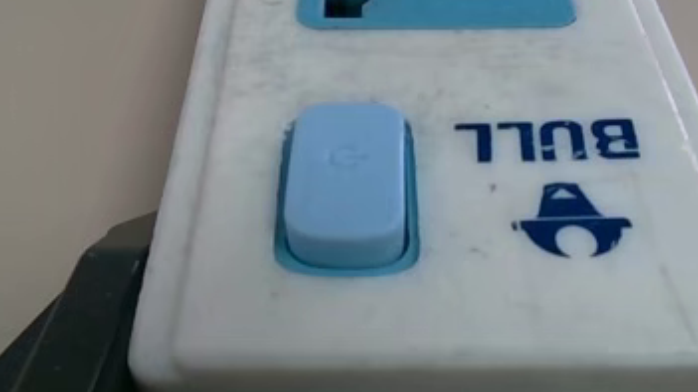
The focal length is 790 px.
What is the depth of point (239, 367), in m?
0.06
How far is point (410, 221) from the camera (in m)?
0.07
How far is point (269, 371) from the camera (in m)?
0.06
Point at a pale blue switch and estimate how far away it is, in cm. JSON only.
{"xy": [345, 194], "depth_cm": 7.1}
